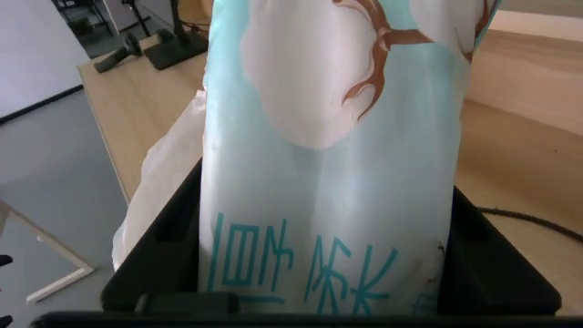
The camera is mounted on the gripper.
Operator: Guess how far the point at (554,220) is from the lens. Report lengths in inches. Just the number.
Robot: 12.9
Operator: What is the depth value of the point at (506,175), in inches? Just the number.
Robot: 15.1
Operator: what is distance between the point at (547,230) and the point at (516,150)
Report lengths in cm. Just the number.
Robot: 13.3
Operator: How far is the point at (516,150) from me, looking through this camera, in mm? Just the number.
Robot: 411
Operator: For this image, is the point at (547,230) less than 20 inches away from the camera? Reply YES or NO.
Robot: YES
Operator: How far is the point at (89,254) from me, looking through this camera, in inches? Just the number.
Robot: 59.1
